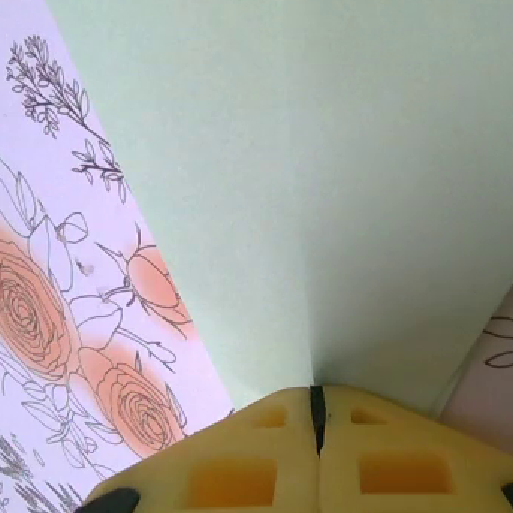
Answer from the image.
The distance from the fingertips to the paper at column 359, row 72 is 5.5 centimetres.
